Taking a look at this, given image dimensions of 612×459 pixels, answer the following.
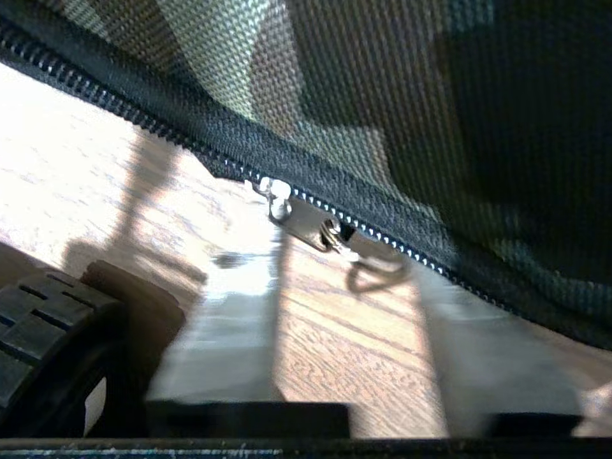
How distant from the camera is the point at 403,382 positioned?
0.294 meters

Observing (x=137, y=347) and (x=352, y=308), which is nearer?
(x=352, y=308)

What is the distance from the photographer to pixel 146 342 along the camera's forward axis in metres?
0.346

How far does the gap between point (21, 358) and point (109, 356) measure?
60 millimetres

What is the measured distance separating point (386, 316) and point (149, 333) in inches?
7.84

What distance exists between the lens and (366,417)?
1.052 ft

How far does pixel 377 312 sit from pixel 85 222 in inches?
8.71

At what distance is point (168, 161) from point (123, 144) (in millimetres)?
32

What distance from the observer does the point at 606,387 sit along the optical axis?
252mm

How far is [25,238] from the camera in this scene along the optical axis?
12.77 inches

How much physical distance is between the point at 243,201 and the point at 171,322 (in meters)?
0.135

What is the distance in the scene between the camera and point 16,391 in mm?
220

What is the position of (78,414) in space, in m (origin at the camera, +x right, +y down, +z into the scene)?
(-0.146, 0.119, 0.259)

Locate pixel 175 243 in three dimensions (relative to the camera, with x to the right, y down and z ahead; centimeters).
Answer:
(-9.2, 1.0, 28.7)

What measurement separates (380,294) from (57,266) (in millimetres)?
259

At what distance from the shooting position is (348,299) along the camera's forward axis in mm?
272

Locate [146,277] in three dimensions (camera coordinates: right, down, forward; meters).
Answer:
(-0.122, 0.037, 0.310)

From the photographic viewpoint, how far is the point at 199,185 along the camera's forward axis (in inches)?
10.20

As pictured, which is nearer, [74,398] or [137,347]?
[74,398]

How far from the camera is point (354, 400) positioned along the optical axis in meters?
0.315

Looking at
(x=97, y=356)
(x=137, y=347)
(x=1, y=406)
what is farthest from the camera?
(x=137, y=347)

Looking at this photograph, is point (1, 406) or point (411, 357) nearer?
point (1, 406)

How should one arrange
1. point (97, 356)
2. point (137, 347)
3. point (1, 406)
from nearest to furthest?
point (1, 406) → point (97, 356) → point (137, 347)
